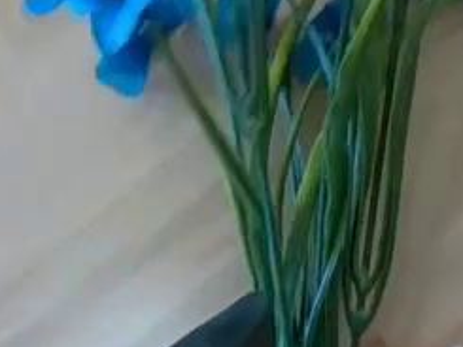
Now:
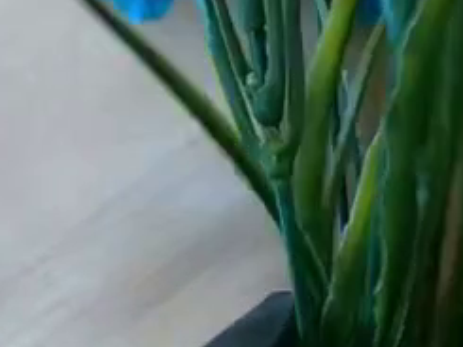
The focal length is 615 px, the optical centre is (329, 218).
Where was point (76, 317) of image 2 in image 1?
[74, 299]
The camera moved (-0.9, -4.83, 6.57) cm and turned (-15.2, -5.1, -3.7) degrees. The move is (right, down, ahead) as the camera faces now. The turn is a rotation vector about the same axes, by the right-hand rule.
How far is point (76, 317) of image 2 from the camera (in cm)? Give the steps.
Match in image 1: (74, 299)
Lens distortion: small
With the camera's turn undone = (74, 299) rotated by (15.2, 5.1, 3.7) degrees = (136, 120)
Parallax in y = 120 − 317 = -197 px
Pixels from centre = 120 − 218 = -98 px
Depth = (focal length × move down − pixels from centre × move ahead) / parallax = (615 × (-4.83) − (-98) × 6.57) / (-197) = (-2970.45 − (-643.86)) / (-197) = -2326.59 / (-197) = 11.8 cm
